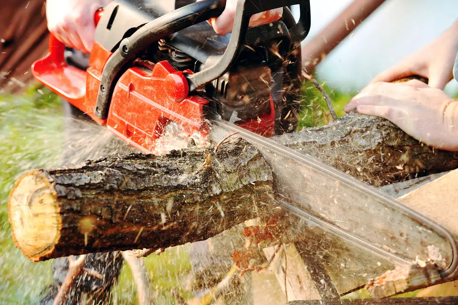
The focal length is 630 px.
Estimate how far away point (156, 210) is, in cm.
71.5
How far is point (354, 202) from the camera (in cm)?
76.6
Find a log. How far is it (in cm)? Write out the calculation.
Position in the image: (138, 200)
Edge pixels: (10, 220), (270, 180)
Apparent size = sqrt((270 - 10)^2 + (220 - 180)^2) = 263 px
Real size ≈ 29.8 cm
Distance from the camera = focal length * real size / apparent size = 630 * 29.8 / 263 = 71.4 cm
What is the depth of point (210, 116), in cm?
89.2
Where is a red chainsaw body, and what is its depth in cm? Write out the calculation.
Position in the image: (135, 96)
Edge pixels: (32, 67), (272, 135)
Apparent size = sqrt((272 - 32)^2 + (135 - 67)^2) = 249 px
Real size ≈ 39.0 cm
Distance from the camera = focal length * real size / apparent size = 630 * 39.0 / 249 = 98.7 cm
